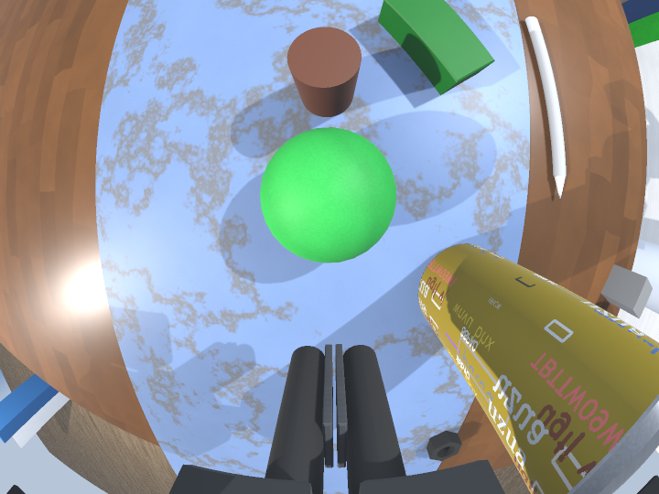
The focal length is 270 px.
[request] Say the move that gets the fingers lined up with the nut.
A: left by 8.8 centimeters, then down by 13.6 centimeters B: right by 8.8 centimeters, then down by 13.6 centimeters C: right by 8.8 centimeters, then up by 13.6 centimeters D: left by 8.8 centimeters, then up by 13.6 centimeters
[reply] B
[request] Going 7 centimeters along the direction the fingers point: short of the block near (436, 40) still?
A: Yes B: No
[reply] B
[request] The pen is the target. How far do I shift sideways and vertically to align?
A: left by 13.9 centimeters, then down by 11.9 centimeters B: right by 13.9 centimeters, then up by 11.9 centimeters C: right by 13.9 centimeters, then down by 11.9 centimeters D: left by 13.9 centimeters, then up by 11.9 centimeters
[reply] B
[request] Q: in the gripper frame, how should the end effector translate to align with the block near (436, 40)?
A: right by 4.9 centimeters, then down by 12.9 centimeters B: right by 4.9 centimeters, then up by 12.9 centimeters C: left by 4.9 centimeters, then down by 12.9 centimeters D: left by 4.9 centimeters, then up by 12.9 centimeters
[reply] B
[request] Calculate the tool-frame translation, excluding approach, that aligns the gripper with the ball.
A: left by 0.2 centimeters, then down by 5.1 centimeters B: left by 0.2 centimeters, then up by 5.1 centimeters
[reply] B
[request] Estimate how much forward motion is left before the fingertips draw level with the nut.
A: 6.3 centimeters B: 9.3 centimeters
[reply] A
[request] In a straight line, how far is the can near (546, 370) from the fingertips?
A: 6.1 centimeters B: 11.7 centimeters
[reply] A
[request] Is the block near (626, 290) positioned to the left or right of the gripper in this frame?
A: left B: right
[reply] B
